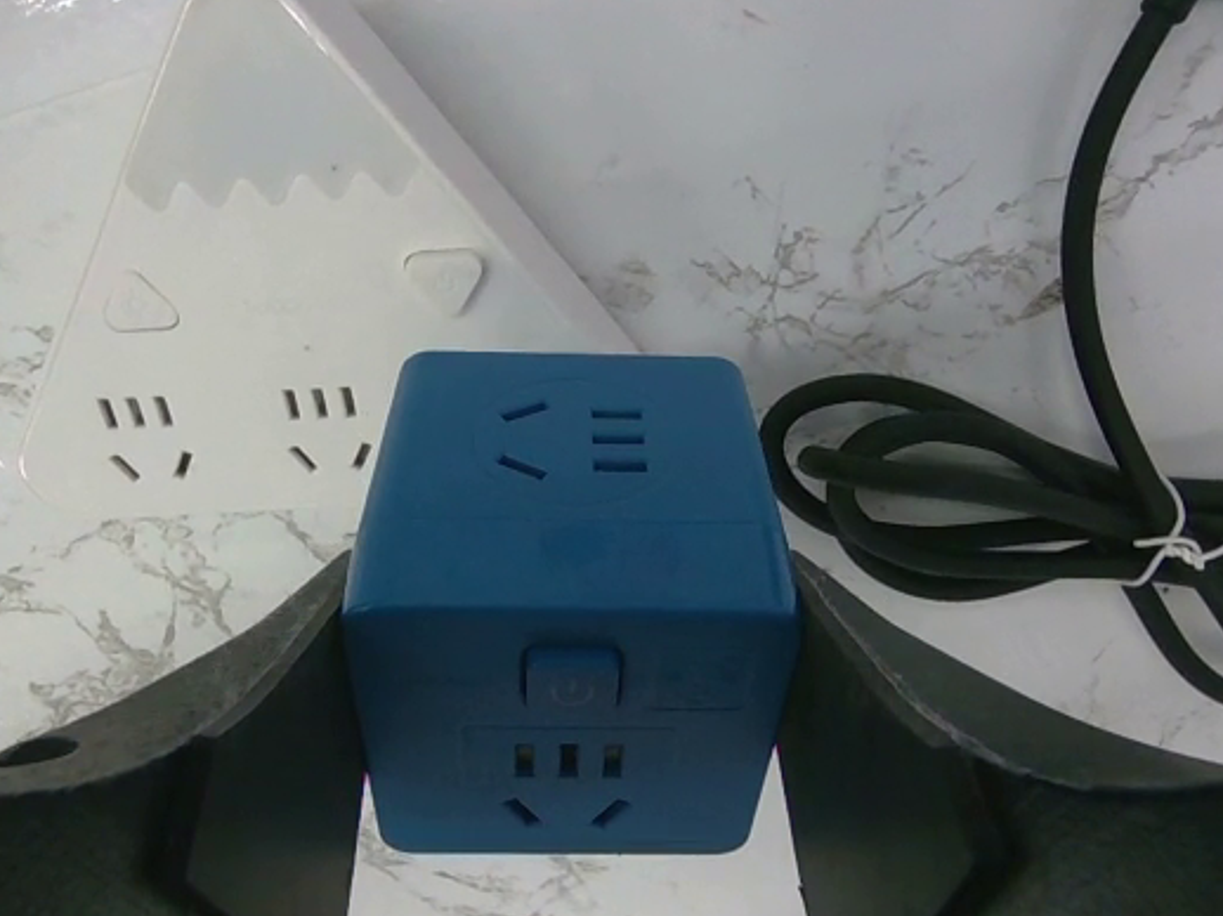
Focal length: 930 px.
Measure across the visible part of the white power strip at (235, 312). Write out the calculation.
Actual span ≈ 12.4 cm
Endpoints: (31, 481), (454, 132)
Apparent span = √((454 − 31)² + (481 − 132)²) = 548 px
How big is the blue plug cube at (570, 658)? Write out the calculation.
Actual span ≈ 7.9 cm
Endpoints: (570, 357), (570, 851)
Apparent span = 851 − 357 = 494 px
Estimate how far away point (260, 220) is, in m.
0.182
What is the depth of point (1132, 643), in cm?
26.4
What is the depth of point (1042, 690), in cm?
26.9
